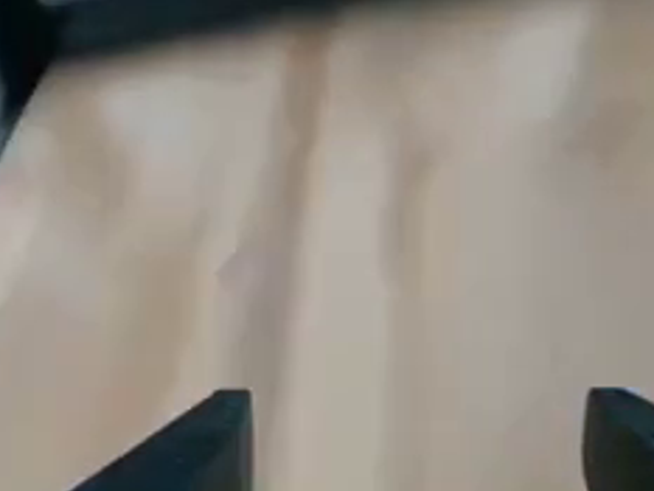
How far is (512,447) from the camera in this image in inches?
11.23

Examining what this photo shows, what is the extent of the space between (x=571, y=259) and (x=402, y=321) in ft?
0.22

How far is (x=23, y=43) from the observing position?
55.1 cm

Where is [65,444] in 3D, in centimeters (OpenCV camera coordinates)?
(-9.6, 7.3, 33.2)

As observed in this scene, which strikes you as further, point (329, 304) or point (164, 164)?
point (164, 164)

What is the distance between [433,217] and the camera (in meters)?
0.38

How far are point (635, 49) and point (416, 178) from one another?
131 millimetres

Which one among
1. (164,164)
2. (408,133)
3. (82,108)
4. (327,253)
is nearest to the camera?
(327,253)

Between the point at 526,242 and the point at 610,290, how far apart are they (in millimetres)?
41

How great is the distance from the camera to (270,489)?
29.5 centimetres

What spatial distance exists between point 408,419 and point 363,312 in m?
0.06

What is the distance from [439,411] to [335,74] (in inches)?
9.25

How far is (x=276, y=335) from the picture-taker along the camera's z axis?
1.142ft

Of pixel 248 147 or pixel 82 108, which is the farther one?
pixel 82 108

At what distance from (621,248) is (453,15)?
0.21 m

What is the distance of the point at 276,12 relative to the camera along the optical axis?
53.0 cm

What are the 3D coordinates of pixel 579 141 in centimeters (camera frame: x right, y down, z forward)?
(10.9, -4.5, 39.1)

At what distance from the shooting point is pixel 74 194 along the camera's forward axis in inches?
17.95

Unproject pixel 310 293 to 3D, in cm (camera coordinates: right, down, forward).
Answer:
(-0.7, 1.9, 36.1)

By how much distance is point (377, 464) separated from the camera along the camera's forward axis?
0.960 ft

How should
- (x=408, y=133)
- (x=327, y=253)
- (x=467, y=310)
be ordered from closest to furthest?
(x=467, y=310) < (x=327, y=253) < (x=408, y=133)

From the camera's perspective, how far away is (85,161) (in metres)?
0.48

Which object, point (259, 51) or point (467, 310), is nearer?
point (467, 310)
